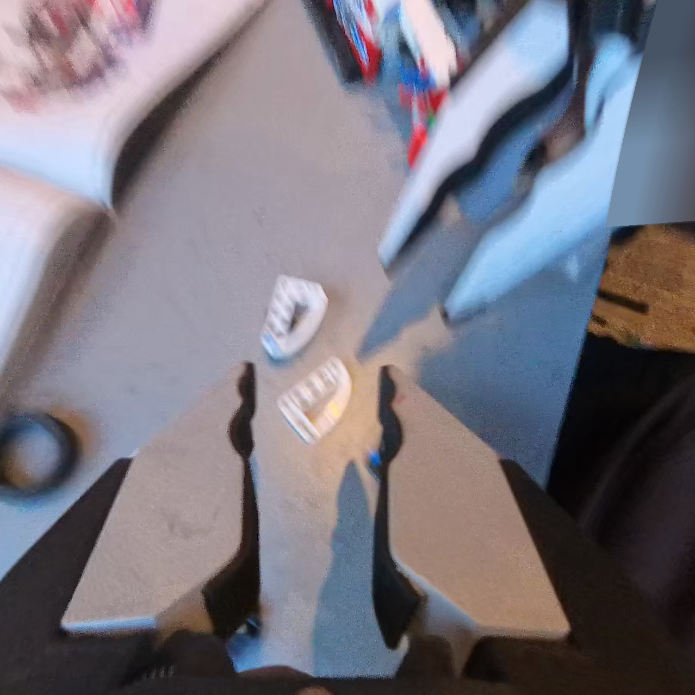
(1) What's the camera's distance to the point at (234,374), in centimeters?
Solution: 12.0 centimeters.
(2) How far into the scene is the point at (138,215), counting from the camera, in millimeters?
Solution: 259 millimeters.
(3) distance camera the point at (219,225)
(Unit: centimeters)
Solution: 26.1 centimeters.
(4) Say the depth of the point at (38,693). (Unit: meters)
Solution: 0.047 meters.
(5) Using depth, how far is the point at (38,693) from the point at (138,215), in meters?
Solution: 0.256 meters.
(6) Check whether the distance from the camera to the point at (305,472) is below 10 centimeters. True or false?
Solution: False.
